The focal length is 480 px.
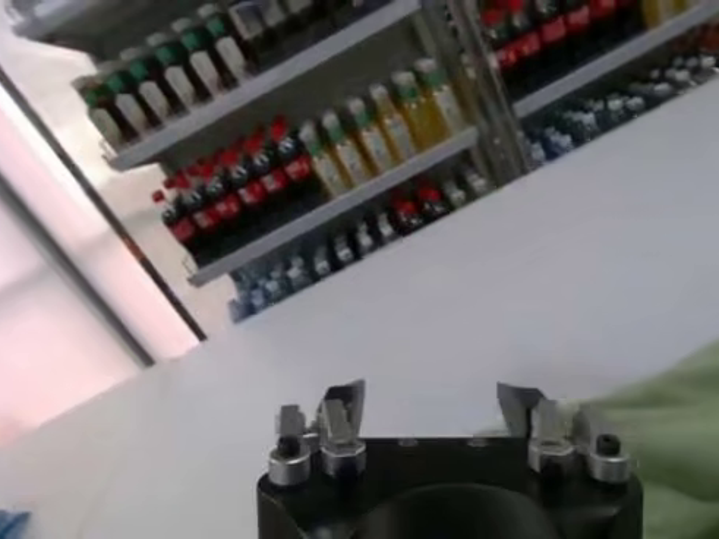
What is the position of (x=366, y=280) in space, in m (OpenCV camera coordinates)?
(0.010, 0.014, 0.590)

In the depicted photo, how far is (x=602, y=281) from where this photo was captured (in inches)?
14.48

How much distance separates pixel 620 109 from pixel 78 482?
4.593ft

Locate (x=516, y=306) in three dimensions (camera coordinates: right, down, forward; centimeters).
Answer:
(13.2, 3.2, 39.7)

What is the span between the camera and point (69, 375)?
2.180 metres

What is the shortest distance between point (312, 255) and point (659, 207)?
116.6cm

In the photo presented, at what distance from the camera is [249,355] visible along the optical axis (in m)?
0.575

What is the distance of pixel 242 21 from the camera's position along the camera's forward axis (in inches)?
46.53

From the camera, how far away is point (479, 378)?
34.9 cm

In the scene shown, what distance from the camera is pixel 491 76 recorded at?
3.703ft

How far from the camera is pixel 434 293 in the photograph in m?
0.484

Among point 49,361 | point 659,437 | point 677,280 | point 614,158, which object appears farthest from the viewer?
point 49,361

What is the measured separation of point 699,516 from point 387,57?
4.904ft

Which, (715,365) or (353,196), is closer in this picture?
(715,365)

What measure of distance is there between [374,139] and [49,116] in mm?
1207

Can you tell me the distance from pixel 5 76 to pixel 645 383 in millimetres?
1350

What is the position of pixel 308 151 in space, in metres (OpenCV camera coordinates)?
(-0.132, -0.309, 1.295)

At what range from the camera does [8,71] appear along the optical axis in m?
1.699

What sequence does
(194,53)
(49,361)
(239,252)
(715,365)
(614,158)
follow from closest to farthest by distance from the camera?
(715,365) < (614,158) < (194,53) < (239,252) < (49,361)

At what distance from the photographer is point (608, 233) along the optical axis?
1.373 feet

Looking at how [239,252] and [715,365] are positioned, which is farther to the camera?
[239,252]

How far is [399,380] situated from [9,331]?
2233 millimetres

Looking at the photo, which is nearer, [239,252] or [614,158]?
[614,158]
